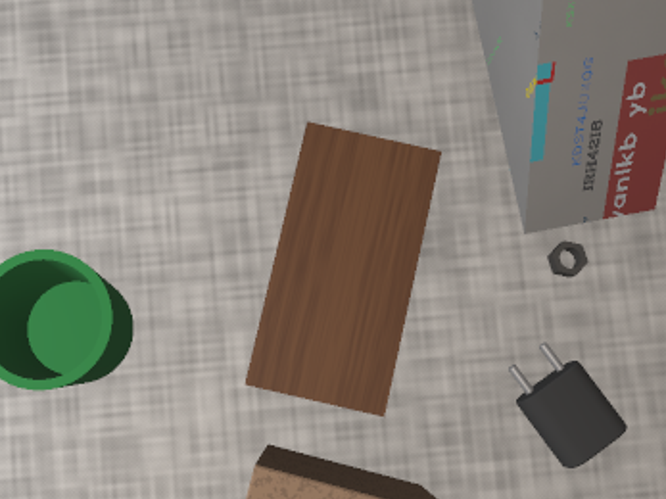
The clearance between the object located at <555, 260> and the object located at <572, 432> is 3.7cm.
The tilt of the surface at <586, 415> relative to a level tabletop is 0°.
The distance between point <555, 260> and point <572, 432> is 8.6cm.
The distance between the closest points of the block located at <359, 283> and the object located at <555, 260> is 6.9cm.
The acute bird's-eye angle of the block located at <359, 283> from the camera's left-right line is 77°.
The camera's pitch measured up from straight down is 11°.
